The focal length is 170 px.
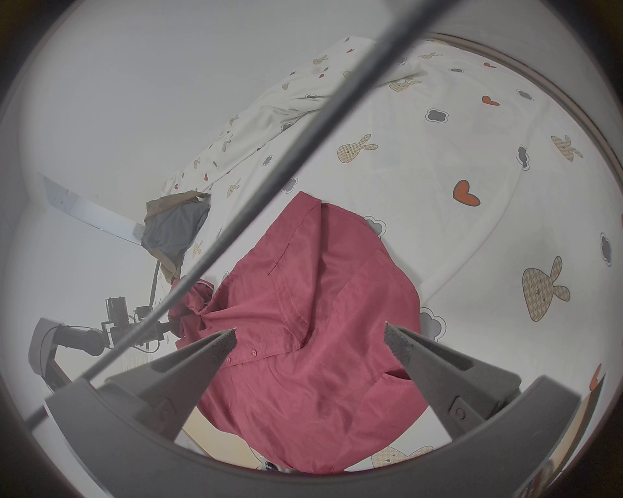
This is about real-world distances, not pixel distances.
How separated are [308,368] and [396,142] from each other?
1.241 ft

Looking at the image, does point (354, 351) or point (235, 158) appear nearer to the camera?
point (354, 351)

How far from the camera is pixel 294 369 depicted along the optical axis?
0.20 metres

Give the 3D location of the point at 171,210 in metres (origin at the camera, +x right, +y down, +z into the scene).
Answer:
(-0.564, -0.154, 0.549)

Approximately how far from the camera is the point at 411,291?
6.32 inches

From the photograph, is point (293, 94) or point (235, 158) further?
point (235, 158)

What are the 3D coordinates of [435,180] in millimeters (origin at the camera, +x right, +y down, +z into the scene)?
(180, -99, 197)

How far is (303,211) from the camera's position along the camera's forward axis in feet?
0.98

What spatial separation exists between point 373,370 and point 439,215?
0.678 feet

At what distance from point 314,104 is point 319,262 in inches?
19.06

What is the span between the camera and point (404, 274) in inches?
6.75

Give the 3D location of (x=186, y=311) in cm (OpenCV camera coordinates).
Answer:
(-33.4, 16.7, 37.2)

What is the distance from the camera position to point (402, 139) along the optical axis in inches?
9.71

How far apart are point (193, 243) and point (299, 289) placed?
0.60 metres

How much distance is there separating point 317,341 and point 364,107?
1.643ft

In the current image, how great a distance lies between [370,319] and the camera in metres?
0.18

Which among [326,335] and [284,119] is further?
[284,119]

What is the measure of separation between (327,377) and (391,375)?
0.08 metres

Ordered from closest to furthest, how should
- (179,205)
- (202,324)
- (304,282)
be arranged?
(304,282), (202,324), (179,205)

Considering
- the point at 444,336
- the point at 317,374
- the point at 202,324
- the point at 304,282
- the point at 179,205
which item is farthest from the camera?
the point at 179,205

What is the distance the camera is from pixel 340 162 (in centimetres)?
30.9

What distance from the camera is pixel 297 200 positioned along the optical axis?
1.053ft
